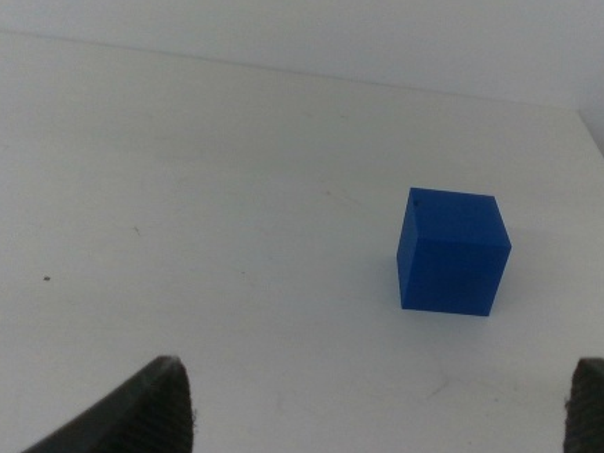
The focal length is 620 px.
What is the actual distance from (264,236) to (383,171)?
0.129 meters

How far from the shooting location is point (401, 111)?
0.578m

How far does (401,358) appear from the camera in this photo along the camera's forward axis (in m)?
0.326

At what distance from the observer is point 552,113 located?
0.612m

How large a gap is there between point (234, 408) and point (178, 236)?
0.135 m

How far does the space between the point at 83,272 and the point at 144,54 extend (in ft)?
1.049

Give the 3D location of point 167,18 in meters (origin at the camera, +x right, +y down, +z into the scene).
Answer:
(-0.127, -0.198, 0.610)

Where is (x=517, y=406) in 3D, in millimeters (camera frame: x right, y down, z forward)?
(107, 90, 305)

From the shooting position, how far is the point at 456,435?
0.948 feet

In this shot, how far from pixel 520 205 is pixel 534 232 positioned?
36 millimetres

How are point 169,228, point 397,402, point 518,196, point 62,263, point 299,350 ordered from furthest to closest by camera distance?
point 518,196 > point 169,228 > point 62,263 > point 299,350 > point 397,402

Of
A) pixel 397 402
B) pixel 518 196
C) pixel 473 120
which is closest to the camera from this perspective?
pixel 397 402

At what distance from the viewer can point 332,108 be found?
0.567 metres

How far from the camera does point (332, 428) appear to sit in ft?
0.944

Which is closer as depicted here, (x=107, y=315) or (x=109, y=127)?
(x=107, y=315)

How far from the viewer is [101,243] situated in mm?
382

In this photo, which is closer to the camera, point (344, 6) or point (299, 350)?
point (299, 350)

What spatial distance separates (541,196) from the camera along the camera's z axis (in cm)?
47.5

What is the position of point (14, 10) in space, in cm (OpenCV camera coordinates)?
(-27.1, -20.5, 61.9)

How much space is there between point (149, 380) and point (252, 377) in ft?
0.693

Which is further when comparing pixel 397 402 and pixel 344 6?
pixel 344 6

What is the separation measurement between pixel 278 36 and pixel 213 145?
176 mm

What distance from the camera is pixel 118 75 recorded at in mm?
572
